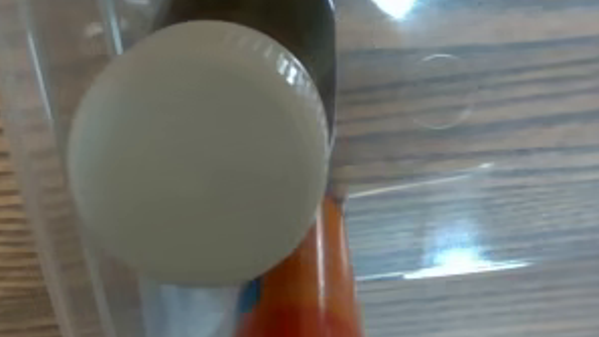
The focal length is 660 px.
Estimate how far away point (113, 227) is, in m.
0.07
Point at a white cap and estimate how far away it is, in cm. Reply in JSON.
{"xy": [196, 156], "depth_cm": 7.0}
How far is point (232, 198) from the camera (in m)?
0.07
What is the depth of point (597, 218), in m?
0.20
